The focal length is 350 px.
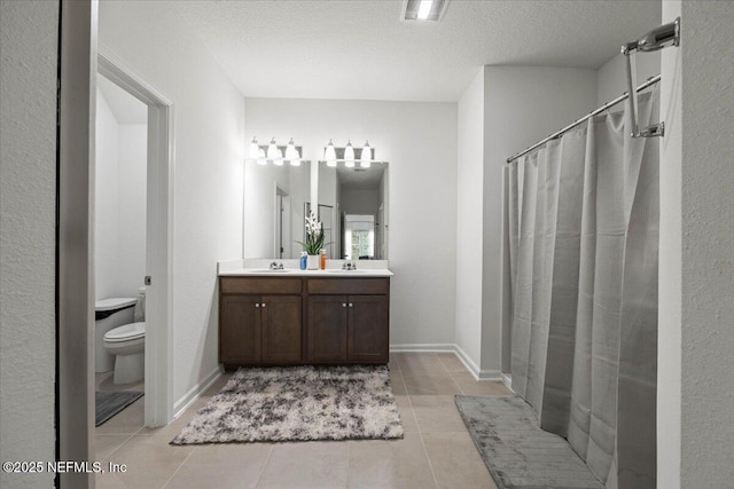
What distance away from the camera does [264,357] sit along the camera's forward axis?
114 inches

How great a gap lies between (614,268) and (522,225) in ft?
3.10

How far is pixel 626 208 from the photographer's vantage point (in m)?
1.47

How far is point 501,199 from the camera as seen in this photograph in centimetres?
283

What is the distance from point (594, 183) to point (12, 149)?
1995 millimetres

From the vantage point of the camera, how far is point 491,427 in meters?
2.05

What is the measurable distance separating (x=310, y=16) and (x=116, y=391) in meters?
2.96

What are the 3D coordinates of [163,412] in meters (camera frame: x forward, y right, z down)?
(2.09, -1.22, 1.01)

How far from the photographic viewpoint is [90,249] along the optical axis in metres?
0.53

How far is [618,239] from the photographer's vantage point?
5.08 ft

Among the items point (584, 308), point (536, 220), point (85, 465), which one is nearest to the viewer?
point (85, 465)

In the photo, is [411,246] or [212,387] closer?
[212,387]

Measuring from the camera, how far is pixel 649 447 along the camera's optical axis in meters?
1.38

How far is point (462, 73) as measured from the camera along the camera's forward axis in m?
2.97

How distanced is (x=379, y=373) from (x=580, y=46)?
2949 millimetres

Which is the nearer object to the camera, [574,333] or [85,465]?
[85,465]

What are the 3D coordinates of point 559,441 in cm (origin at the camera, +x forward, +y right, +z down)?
(191, 105, 108)

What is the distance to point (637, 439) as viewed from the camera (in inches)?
54.9

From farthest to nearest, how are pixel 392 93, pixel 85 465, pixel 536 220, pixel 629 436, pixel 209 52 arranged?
pixel 392 93 > pixel 209 52 > pixel 536 220 > pixel 629 436 > pixel 85 465

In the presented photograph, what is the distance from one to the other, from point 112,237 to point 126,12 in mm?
2460

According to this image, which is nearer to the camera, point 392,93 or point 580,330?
point 580,330

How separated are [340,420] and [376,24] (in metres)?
2.55

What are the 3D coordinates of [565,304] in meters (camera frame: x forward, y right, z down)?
(1.91, 1.09, 0.33)
